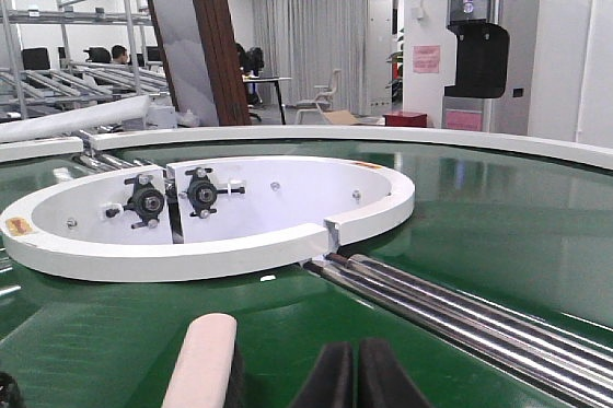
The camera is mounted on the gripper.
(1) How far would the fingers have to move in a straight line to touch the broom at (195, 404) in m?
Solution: About 0.228 m.
